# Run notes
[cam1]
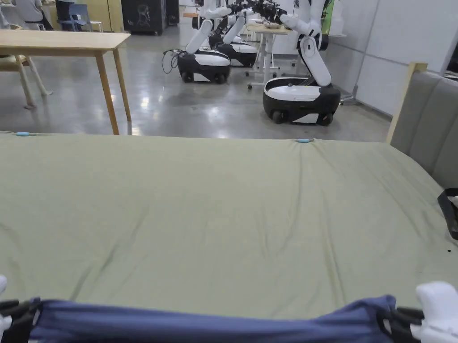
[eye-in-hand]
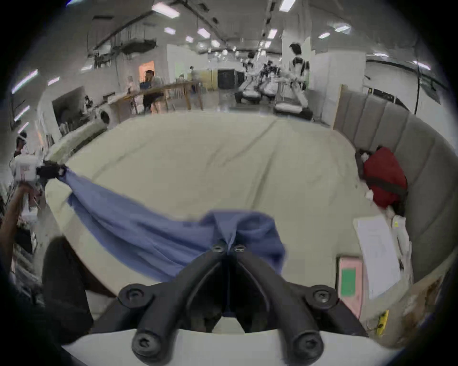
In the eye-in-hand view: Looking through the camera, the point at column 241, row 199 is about 31 centimetres away.
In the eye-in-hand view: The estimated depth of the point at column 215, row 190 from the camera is 33 centimetres.
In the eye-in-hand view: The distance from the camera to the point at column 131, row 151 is 50 centimetres.
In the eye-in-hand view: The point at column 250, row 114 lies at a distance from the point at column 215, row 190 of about 77 centimetres.
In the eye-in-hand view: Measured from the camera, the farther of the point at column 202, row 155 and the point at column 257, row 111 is the point at column 257, row 111.
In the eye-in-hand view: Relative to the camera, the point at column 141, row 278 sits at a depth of 15 centimetres.
